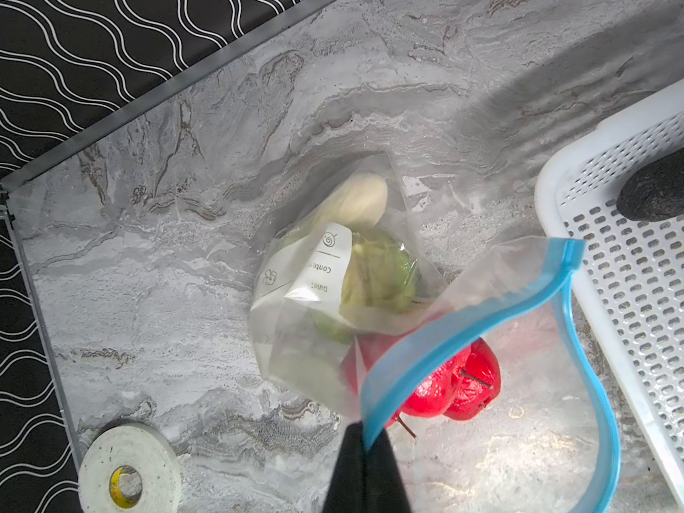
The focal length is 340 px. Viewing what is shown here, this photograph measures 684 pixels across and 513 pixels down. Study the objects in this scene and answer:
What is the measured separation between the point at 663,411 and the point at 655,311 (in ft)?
0.271

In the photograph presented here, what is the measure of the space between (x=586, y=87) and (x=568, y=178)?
14.9cm

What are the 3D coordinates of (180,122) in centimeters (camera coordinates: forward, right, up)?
(41.8, -19.1, 15.0)

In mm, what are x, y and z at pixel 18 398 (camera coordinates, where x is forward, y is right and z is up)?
(452, -396, -164)

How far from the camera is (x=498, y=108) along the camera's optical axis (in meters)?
0.333

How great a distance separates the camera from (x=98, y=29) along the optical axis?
0.372 meters

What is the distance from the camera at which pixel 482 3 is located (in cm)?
34.4

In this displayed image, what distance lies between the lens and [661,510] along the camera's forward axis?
0.279m

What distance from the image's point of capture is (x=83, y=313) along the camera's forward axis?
16.96 inches

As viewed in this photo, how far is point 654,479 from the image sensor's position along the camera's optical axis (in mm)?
282

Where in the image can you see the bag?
(294, 336)

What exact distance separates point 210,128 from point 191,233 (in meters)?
0.117

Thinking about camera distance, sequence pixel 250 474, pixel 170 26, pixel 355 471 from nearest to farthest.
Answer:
pixel 355 471
pixel 250 474
pixel 170 26

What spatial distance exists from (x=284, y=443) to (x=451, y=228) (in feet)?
0.904

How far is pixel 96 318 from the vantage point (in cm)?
42.6

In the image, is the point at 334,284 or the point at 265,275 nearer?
the point at 334,284

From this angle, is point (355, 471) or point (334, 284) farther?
point (334, 284)

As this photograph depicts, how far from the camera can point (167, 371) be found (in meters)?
0.400
